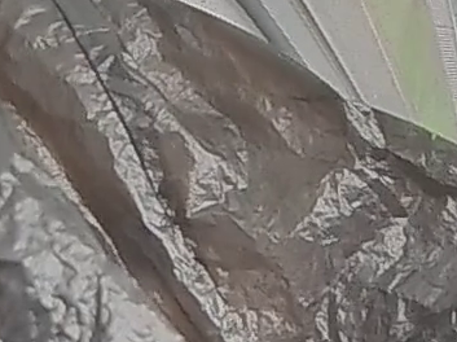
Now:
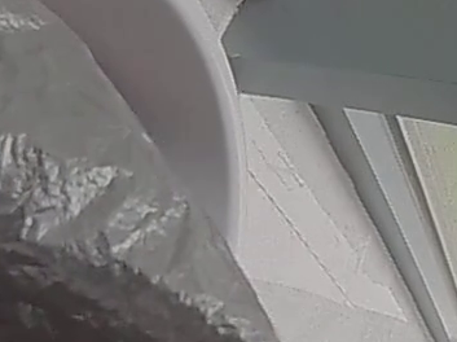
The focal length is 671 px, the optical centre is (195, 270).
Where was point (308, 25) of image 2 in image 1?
out of view
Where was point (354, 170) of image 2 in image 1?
out of view
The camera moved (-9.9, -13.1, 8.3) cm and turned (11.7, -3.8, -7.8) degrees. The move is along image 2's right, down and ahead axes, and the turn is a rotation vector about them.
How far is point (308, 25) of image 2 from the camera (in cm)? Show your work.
In image 1: out of view, so can't triangulate
Depth ≈ 58.2 cm
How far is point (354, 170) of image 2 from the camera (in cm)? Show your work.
In image 1: out of view, so can't triangulate
Depth ≈ 91.6 cm
